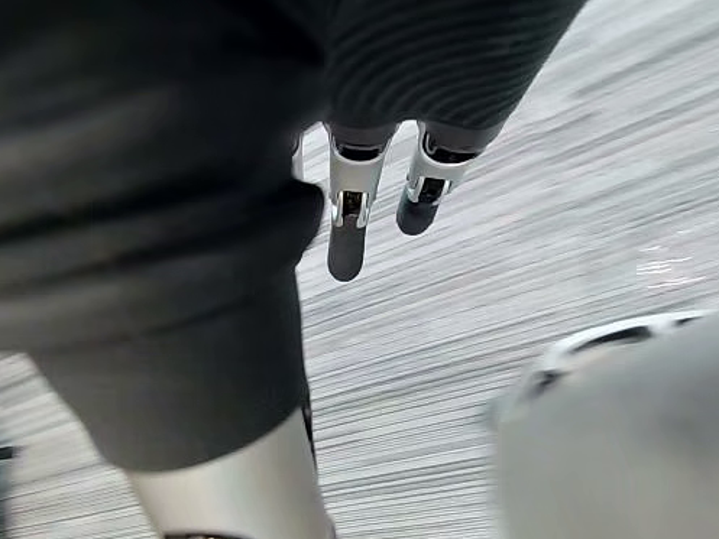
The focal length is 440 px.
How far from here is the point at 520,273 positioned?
50.6cm

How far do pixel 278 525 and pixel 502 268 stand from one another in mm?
485

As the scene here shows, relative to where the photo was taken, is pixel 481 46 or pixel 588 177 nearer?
pixel 481 46

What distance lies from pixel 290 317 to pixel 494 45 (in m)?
0.05

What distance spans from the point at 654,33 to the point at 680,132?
11.3cm

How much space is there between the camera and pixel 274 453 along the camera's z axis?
61mm

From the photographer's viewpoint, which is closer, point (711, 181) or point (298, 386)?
point (298, 386)

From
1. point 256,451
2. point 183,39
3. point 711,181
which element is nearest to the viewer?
point 183,39

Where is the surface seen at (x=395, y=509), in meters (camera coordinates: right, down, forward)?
(0.043, 0.288, 0.514)

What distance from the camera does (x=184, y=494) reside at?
57 millimetres

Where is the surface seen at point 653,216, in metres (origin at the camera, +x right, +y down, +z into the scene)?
(0.295, -0.053, 0.476)

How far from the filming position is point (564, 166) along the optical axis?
0.51 meters

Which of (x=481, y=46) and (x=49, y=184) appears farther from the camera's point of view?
(x=481, y=46)

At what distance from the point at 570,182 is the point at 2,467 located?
3.703 feet

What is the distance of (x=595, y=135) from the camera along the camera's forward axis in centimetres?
50.5

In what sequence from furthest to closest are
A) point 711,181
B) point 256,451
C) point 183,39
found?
point 711,181 → point 256,451 → point 183,39

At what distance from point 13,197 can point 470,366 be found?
50.9 cm

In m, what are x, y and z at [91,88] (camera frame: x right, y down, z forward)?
(-0.023, -0.016, 0.036)

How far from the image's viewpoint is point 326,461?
1.819 feet

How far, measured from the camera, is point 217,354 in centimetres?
5.2

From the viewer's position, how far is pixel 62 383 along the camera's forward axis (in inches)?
2.01

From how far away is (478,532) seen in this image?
1.577 feet

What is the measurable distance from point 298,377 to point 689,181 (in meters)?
0.54
